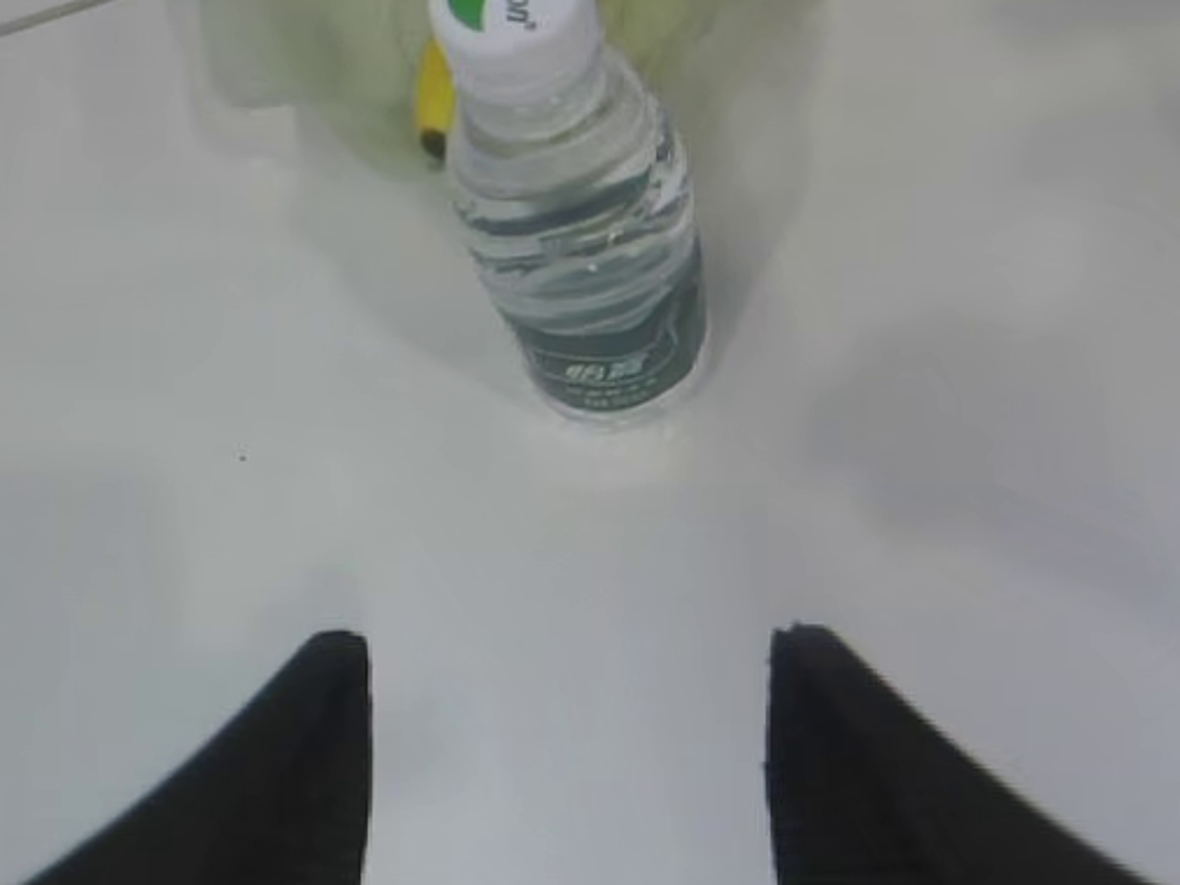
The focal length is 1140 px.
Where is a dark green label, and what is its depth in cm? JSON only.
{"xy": [603, 373], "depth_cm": 32.2}
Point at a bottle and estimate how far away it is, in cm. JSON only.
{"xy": [569, 166], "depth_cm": 25.2}
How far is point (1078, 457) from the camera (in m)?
0.343
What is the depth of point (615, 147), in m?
0.254
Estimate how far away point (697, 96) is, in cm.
41.7
